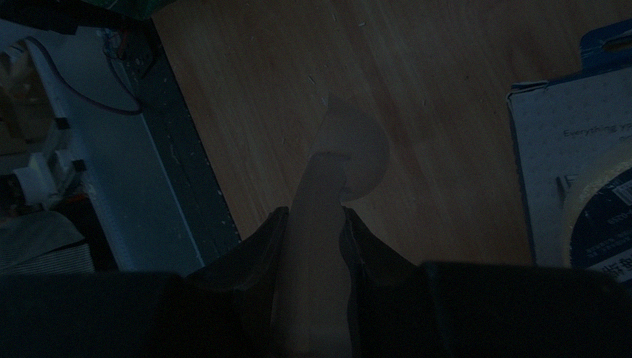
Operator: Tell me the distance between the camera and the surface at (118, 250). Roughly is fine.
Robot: Approx. 0.78 m.
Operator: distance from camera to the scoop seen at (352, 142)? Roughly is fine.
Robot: Approx. 0.17 m.
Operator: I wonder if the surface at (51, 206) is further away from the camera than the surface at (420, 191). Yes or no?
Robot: Yes.
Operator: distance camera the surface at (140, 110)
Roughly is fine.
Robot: Approx. 0.51 m.
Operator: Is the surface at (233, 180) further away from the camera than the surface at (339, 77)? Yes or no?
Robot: Yes.
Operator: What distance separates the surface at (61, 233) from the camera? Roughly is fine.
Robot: Approx. 0.82 m.
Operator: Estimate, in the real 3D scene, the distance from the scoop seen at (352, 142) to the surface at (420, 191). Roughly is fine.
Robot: Approx. 0.11 m.
